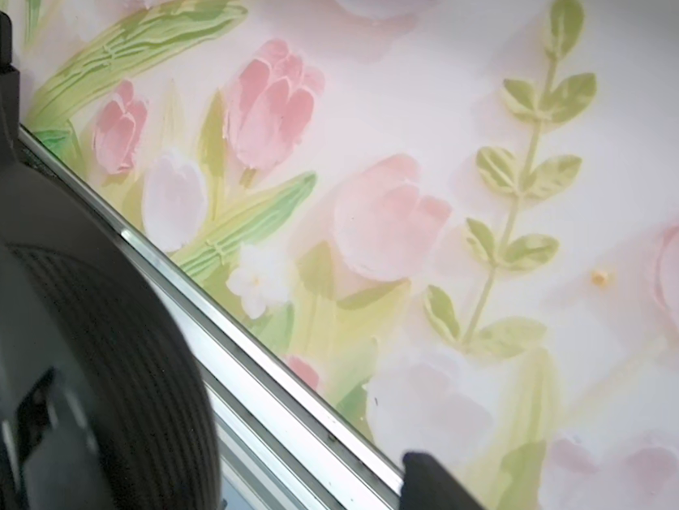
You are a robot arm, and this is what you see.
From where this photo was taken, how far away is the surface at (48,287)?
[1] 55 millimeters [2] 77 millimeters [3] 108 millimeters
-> [2]
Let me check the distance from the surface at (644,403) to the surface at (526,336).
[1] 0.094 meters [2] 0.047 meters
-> [2]
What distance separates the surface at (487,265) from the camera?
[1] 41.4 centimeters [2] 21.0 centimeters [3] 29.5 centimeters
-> [3]
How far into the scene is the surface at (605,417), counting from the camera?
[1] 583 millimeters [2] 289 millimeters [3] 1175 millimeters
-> [2]
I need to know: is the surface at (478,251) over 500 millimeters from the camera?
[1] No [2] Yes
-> [1]
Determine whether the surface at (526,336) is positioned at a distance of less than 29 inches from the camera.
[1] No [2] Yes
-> [2]
